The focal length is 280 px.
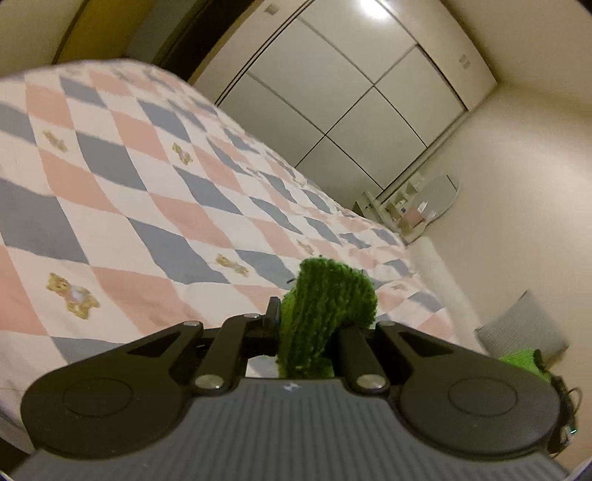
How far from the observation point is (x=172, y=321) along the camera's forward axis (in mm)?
366

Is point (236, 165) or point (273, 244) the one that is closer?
point (273, 244)

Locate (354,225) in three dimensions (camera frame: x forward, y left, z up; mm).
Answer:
(1427, -328, 51)

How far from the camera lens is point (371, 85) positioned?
2018 mm

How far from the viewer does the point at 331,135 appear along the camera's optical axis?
2265mm

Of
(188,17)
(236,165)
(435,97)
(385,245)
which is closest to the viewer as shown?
(236,165)

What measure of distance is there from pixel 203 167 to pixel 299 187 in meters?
0.62

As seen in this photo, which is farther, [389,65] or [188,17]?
[188,17]

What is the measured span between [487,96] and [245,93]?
7.910 feet

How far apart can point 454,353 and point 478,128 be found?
2.81 meters

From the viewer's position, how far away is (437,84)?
199.7cm

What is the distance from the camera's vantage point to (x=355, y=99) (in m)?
2.09

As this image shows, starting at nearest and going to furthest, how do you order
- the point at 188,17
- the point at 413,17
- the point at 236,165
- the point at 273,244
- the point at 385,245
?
1. the point at 273,244
2. the point at 236,165
3. the point at 385,245
4. the point at 413,17
5. the point at 188,17

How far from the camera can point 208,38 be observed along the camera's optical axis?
262.1cm

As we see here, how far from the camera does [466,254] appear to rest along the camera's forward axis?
1603mm

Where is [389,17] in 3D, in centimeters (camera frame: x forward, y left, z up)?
(165.3, -81.1, 182.0)

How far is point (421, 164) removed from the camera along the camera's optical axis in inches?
94.75

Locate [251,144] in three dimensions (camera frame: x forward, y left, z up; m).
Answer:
(1.245, 0.192, 0.432)

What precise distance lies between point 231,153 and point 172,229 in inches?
22.44

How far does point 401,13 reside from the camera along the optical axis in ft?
5.29

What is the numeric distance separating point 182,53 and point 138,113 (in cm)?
295.4

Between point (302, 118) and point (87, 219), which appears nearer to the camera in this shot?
point (87, 219)

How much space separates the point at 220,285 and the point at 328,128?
2047 millimetres
